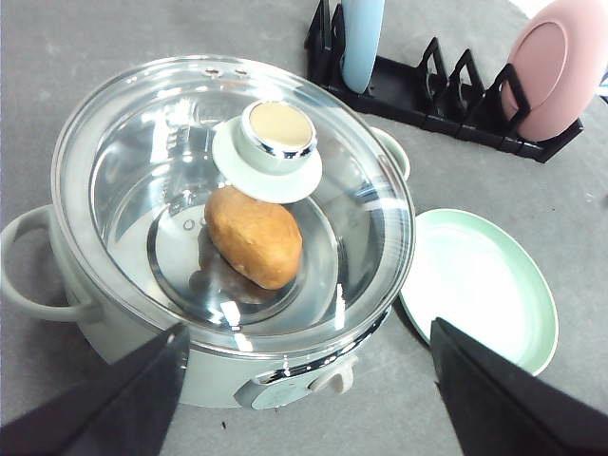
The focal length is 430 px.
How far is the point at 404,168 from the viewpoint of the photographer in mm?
389

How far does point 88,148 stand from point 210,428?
223 mm

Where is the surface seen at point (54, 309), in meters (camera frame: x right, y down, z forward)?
(-0.138, 0.043, 0.229)

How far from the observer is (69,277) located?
24.2 cm

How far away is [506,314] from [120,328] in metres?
0.423

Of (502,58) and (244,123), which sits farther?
(502,58)

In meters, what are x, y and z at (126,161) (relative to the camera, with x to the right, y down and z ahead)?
(-0.139, -0.049, 0.319)

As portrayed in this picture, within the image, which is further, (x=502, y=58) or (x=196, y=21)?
(x=502, y=58)

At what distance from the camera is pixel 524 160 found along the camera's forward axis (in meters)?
0.693

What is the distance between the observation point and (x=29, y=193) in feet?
1.266

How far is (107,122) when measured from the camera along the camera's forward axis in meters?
0.291

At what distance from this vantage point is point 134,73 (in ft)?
1.001

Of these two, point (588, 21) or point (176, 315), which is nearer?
point (176, 315)

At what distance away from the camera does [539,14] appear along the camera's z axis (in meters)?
0.632

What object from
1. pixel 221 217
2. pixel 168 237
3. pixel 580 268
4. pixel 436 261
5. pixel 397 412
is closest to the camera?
pixel 221 217

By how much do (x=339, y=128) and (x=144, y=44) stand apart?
320 millimetres

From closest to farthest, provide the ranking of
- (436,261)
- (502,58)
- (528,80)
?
1. (436,261)
2. (528,80)
3. (502,58)

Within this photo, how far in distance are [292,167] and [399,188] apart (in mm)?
122

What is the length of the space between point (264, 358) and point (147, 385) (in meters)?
0.146

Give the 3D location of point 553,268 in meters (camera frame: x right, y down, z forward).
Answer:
(0.316, 0.055, 0.578)

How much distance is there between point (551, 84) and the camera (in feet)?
1.967

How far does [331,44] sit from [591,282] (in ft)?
1.552

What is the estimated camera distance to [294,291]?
383mm
